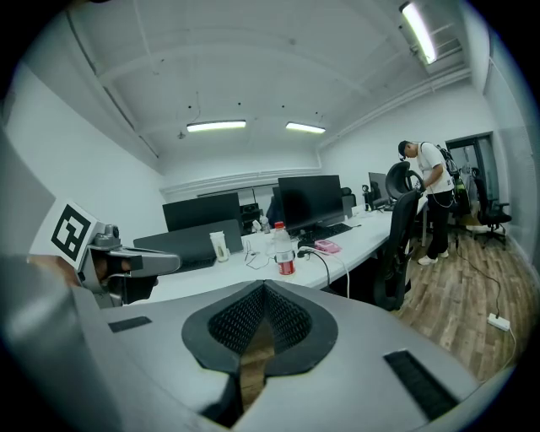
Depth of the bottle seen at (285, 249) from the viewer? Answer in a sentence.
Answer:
From the viewpoint of this photo, the bottle seen at (285, 249) is 42.8 centimetres away.
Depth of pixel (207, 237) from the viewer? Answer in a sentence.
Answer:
From the viewpoint of this photo, pixel (207, 237) is 83.0 centimetres away.
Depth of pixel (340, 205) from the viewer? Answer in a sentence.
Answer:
From the viewpoint of this photo, pixel (340, 205) is 103.5 centimetres away.
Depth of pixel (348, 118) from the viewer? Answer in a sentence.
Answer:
From the viewpoint of this photo, pixel (348, 118) is 272.1 centimetres away.
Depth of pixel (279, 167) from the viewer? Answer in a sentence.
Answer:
From the viewpoint of this photo, pixel (279, 167) is 367.7 centimetres away.
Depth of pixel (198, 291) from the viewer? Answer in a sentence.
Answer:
From the viewpoint of this photo, pixel (198, 291) is 45.8 centimetres away.
